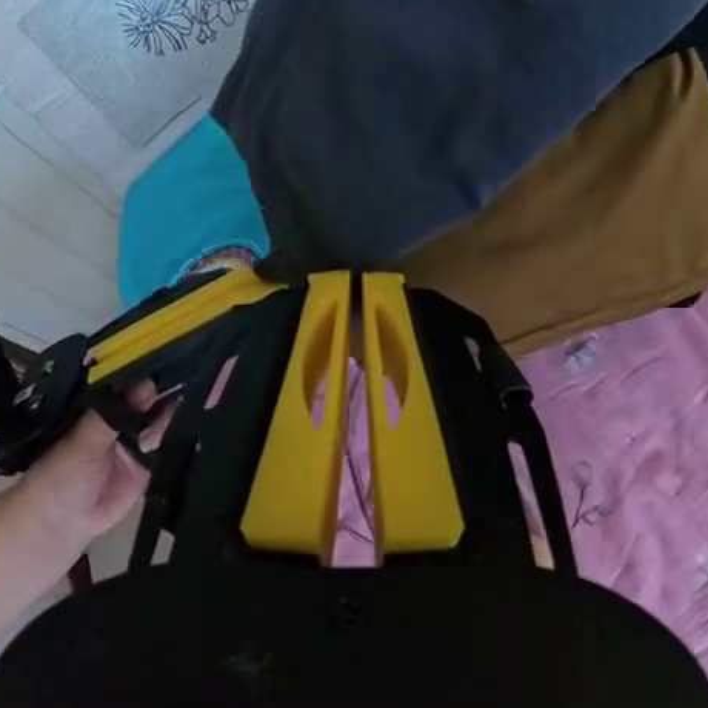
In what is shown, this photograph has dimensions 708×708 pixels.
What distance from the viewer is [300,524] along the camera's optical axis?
6.6 cm

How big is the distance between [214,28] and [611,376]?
749 millimetres

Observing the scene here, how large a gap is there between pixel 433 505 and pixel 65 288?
1.250 meters

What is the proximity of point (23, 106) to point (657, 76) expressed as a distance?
868 mm

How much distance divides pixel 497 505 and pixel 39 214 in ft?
3.687

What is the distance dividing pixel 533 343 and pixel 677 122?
0.426ft

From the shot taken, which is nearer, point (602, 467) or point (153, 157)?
point (602, 467)

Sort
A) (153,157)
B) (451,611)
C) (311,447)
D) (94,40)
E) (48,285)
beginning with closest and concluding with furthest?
(451,611)
(311,447)
(94,40)
(153,157)
(48,285)

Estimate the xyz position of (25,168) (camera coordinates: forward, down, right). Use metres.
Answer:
(0.721, -0.373, -0.727)

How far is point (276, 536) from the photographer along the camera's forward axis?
2.54 inches

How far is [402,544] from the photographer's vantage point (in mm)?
64

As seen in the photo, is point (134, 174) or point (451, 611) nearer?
point (451, 611)

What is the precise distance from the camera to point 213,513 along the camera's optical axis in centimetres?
6.6

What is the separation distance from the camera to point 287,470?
7.2 centimetres

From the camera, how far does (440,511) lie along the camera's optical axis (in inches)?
2.63

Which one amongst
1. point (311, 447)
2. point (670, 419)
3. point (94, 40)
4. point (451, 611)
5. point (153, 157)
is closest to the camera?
point (451, 611)

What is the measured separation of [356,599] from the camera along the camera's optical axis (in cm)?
5.2

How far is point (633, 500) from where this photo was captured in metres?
0.268

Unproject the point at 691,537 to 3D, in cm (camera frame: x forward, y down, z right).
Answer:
(24.2, 14.3, 23.7)

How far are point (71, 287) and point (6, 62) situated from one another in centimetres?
65.4

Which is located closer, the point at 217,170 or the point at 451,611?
the point at 451,611

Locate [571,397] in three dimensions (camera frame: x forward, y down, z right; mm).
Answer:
(310, 38, 166)

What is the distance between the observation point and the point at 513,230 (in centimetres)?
18.2
